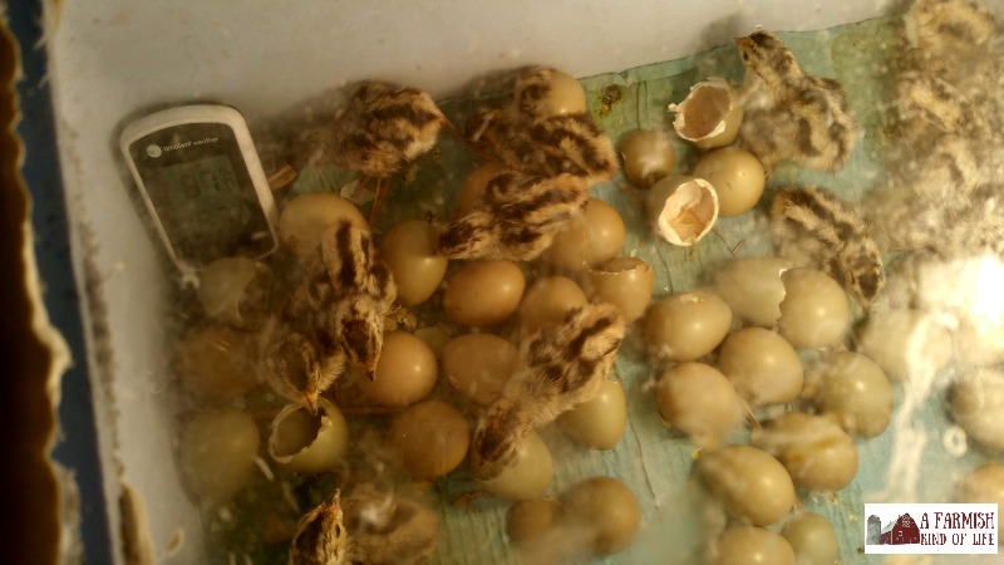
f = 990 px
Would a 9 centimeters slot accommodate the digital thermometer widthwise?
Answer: Yes.
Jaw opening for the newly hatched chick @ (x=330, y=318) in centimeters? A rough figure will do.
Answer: 4 centimeters.
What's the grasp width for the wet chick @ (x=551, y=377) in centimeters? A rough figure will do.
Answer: 3 centimeters.
